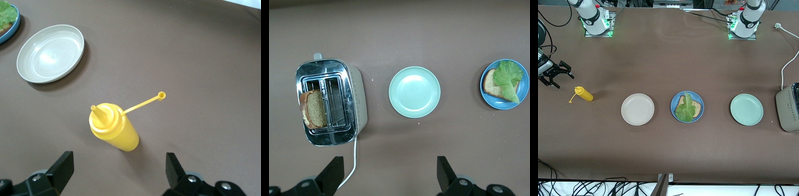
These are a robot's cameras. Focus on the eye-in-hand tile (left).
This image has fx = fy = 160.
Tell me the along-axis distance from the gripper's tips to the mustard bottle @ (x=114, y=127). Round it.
It's 0.02 meters.
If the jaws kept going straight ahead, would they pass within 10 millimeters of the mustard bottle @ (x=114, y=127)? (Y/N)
N.
